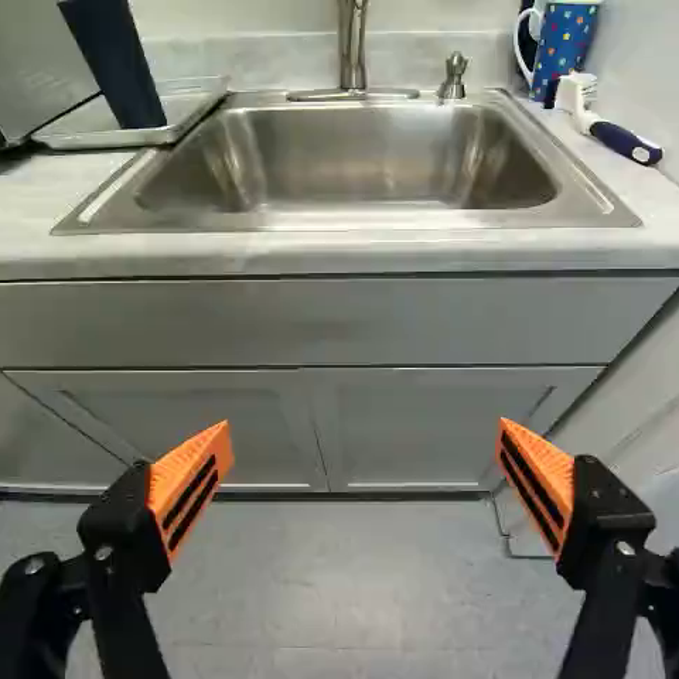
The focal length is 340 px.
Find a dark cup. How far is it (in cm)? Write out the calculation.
Pixel: (115, 64)
Edge pixels: (92, 70), (144, 54)
Size in the image = sqrt((144 - 92)**2 + (70 - 54)**2) = 54 px
Actual size ~ 6.8 cm
Depth = focal length * actual size / size in the image = 340 * 6.8 / 54 = 42.8 cm
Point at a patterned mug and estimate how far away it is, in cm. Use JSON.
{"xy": [563, 47], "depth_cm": 51.7}
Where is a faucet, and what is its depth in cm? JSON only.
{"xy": [351, 48], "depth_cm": 54.6}
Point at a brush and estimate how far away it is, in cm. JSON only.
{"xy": [624, 139], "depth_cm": 42.6}
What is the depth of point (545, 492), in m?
0.131
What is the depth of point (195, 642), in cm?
68.6
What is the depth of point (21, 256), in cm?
33.8
